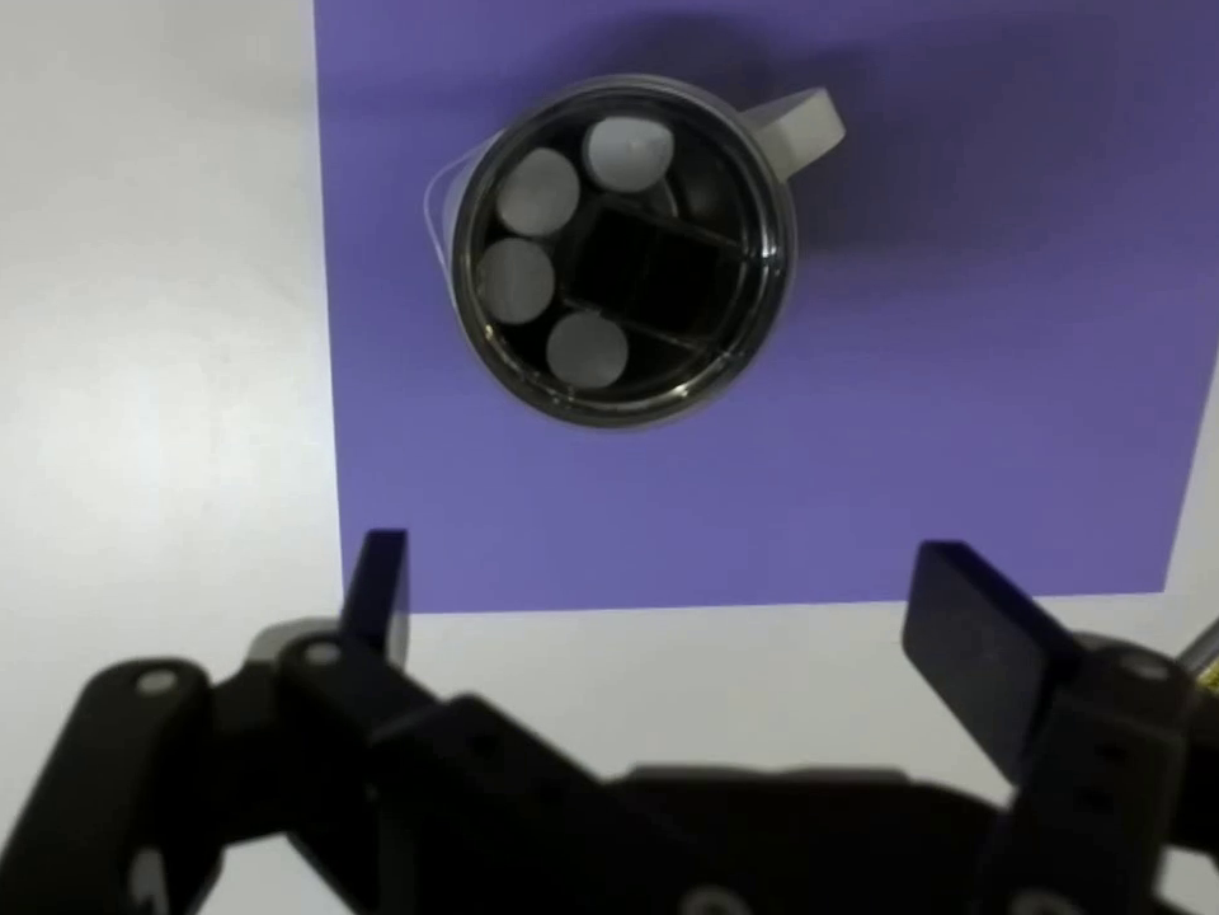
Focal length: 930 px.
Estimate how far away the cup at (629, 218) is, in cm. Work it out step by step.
Physical size ≈ 8.5 cm
Edges: (613, 426), (641, 75)
Size in pixels = √((641 - 613)² + (426 - 75)²) = 352 px
Depth = focal length × physical size / size in pixels = 930 × 8.5 / 352 = 22.5 cm
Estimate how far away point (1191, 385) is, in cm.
35.3
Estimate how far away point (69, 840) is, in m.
0.084
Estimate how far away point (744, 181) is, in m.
0.229
